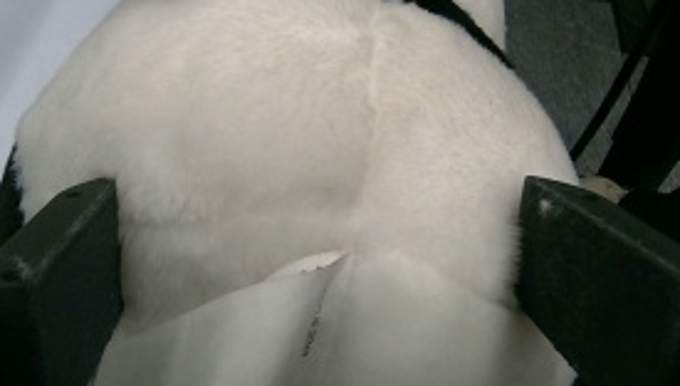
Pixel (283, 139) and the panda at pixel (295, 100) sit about 0.9 cm from each other.
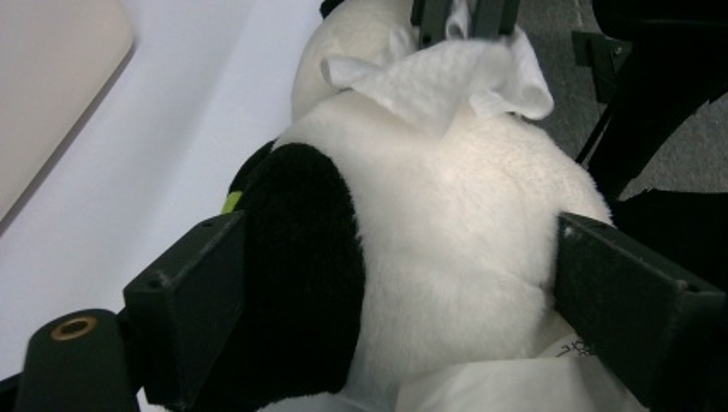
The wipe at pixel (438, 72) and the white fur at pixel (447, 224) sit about 3.8 cm from each other.
